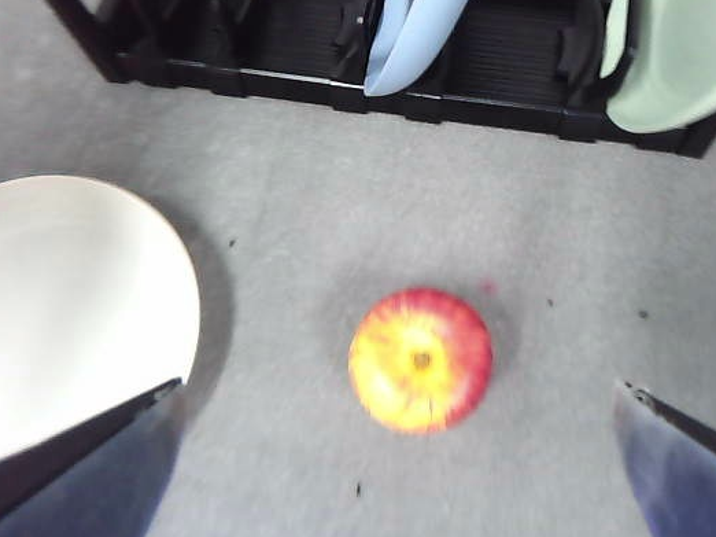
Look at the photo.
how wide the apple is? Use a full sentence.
Width-wise, the apple comes in at 6.8 centimeters.
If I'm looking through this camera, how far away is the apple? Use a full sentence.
The scene depth at the apple is 29.2 centimeters.
